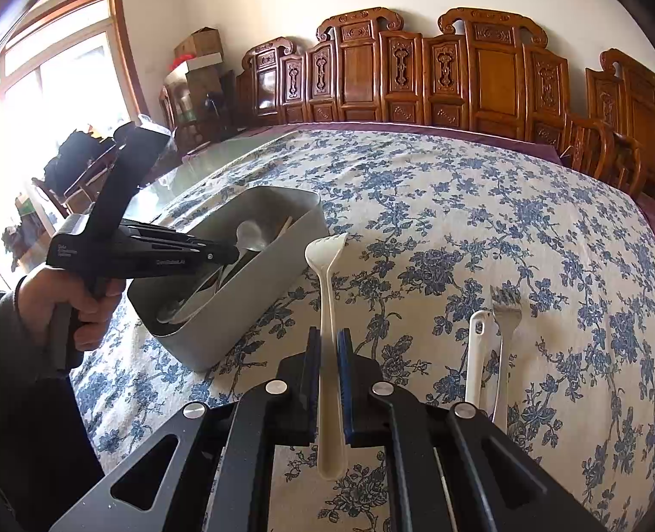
Query: How far off is the metal fork at pixel (504, 338) from whoever took this picture?
A. 8.4 cm
B. 16.3 cm
C. 4.4 cm
Result: B
Query: Find the real distance, not the image one, between the white plastic utensil at pixel (476, 356) and the metal fork at pixel (504, 338).
A. 1.9 cm
B. 3.3 cm
Result: B
Query: Which is at less depth: the white plastic fork at pixel (328, 291) or the white plastic utensil at pixel (476, 356)?
A. the white plastic utensil
B. the white plastic fork
Result: B
Query: What depth would a depth sensor at the camera report for point (292, 61)?
A. 276.7 cm
B. 127.4 cm
Result: B
Query: How far is point (110, 349) from me, looking through this camera?
A. 22.0 cm
B. 12.4 cm
Result: A
Query: How far from the camera would you say point (144, 335) is?
A. 23.0 cm
B. 13.3 cm
C. 7.7 cm
D. 39.9 cm
Result: A
Query: Point (359, 275) vs point (228, 153): is the first one nearer the camera?
A. No
B. Yes
Result: B
